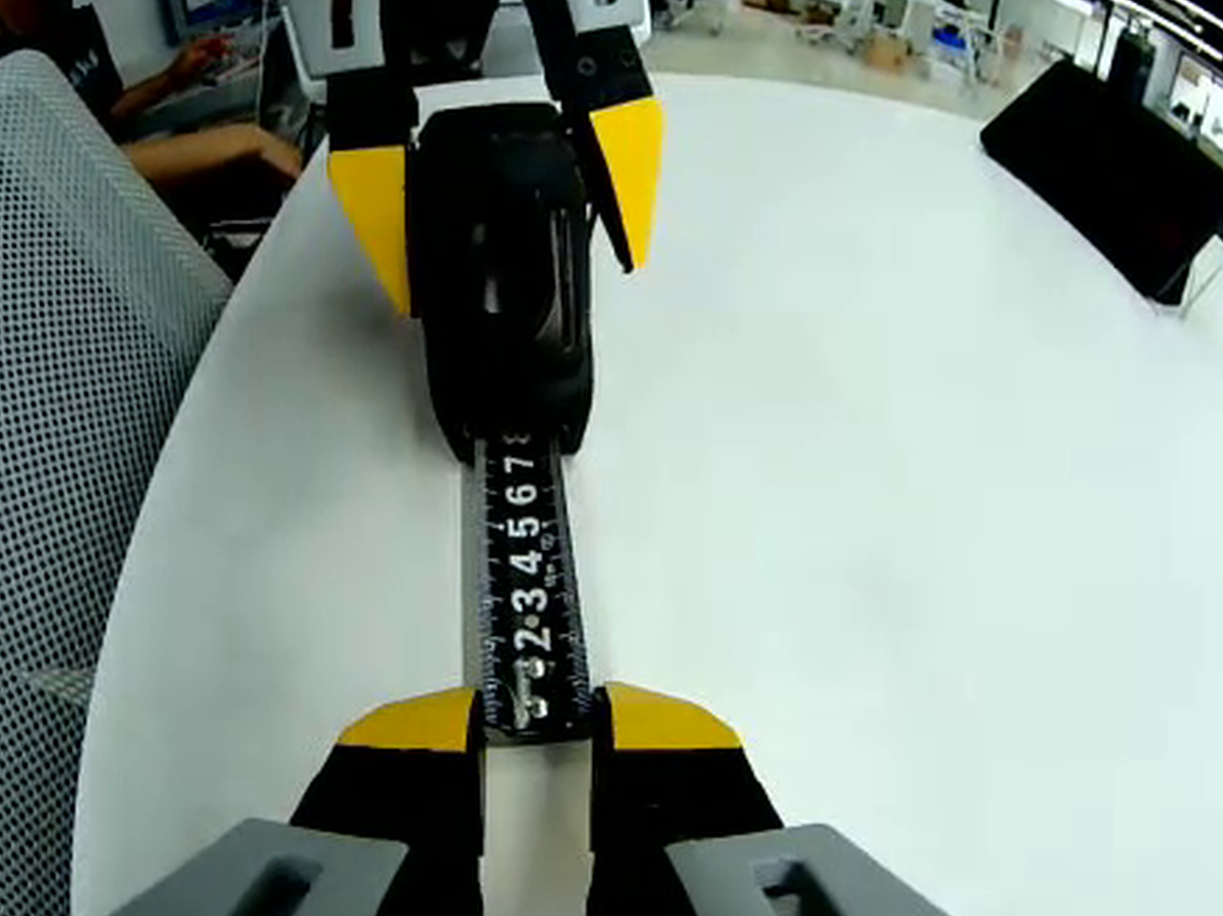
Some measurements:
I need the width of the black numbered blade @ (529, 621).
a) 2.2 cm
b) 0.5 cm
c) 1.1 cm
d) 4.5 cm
a)
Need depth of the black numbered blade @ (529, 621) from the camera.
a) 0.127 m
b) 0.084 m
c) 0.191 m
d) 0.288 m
a)
